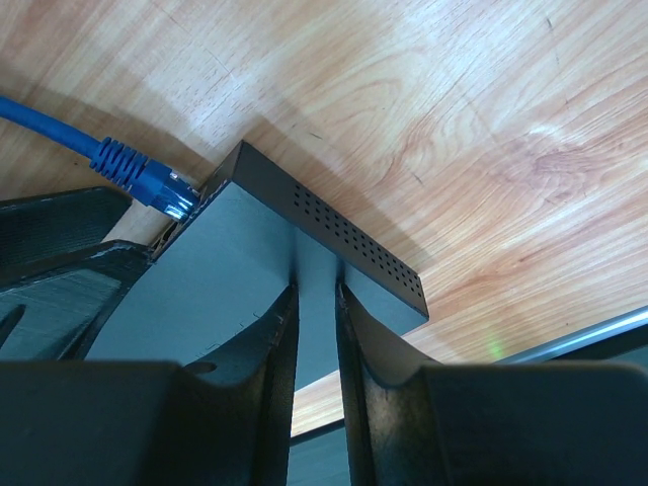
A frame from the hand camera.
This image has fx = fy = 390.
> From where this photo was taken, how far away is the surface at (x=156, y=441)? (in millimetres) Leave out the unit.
31
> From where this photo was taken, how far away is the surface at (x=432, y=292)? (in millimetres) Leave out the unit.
186
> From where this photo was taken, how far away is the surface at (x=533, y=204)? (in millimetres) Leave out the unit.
150
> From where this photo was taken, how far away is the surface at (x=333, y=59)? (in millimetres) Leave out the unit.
115
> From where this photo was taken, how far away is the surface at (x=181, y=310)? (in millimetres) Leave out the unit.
152
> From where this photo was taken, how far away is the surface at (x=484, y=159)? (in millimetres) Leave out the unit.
137
